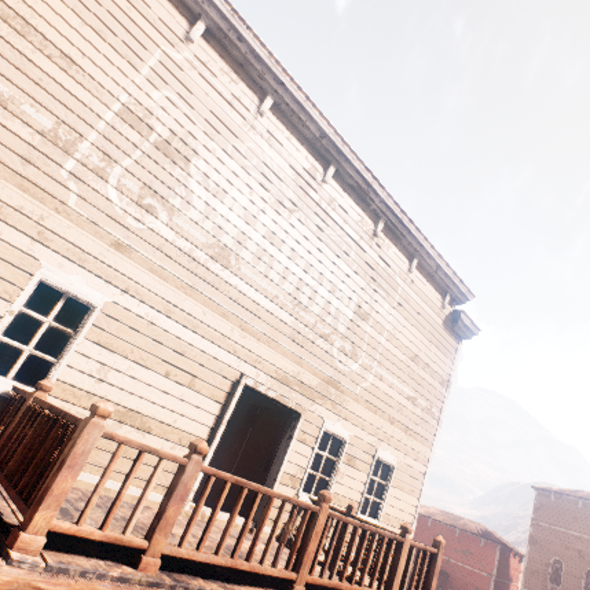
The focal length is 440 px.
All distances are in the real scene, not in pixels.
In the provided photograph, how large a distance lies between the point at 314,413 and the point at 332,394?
622mm

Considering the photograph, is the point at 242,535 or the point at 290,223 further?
the point at 290,223

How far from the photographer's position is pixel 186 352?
763cm

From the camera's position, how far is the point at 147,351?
7230 millimetres

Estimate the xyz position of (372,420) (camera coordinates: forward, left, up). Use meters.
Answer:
(10.53, -1.91, -3.01)

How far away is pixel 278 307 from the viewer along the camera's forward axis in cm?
891

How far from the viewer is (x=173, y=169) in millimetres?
7642

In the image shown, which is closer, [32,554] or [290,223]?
[32,554]

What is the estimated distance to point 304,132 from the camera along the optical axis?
9460mm

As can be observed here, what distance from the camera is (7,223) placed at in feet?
20.2

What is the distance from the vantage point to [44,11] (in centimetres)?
654

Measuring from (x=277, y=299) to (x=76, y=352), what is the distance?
3.62 m

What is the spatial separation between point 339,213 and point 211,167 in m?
3.25

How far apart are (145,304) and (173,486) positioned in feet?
12.1

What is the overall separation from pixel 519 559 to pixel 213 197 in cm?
3831

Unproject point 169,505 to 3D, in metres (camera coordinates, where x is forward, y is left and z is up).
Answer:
(4.08, 1.09, -1.86)

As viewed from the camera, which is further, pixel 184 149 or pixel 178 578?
pixel 184 149

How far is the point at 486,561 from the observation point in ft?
93.5

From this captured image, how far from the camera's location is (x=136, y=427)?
7.08 meters

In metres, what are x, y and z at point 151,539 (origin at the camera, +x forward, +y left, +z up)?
(3.98, 1.21, -2.11)

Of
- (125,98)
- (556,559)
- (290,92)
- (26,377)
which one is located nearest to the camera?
(125,98)

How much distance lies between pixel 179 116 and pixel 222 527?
7.07 meters

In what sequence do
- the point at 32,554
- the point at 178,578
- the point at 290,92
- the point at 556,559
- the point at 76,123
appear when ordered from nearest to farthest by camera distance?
the point at 32,554, the point at 178,578, the point at 76,123, the point at 290,92, the point at 556,559
